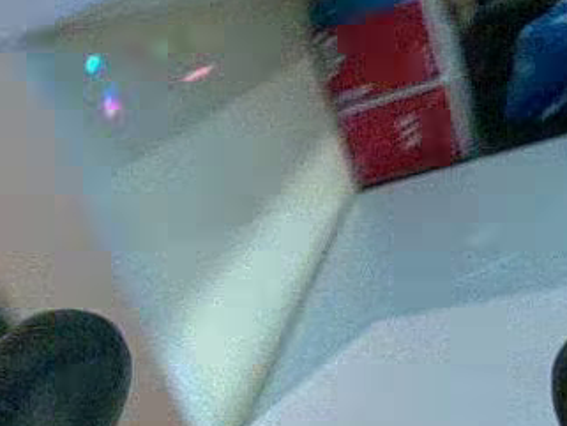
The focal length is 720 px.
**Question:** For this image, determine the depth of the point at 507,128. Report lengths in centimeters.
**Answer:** Roughly 95.4 cm from the viewpoint.

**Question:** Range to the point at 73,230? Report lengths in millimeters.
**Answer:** Roughly 398 mm.

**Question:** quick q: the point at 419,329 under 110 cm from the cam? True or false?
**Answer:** True

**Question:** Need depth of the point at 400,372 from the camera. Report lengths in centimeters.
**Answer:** 45.2 cm.

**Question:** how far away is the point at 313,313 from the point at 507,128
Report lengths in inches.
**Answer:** I'd say 19.5 in.

